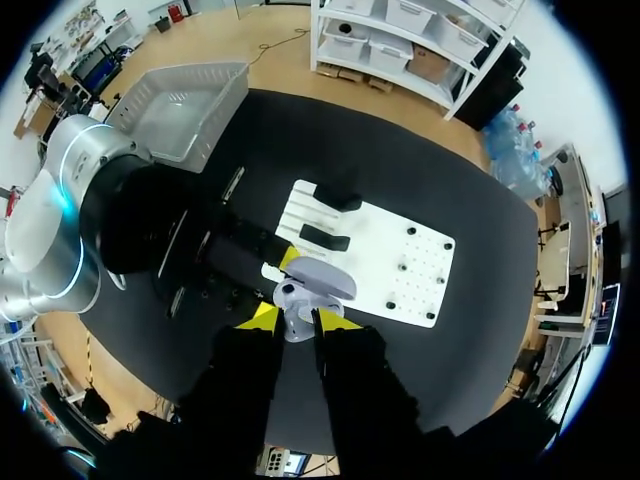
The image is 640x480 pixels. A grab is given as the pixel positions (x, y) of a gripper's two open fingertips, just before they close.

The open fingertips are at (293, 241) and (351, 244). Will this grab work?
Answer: Yes

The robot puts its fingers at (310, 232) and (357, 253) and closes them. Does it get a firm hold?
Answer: No

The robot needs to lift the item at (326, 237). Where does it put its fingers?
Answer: [[317, 254], [327, 226]]

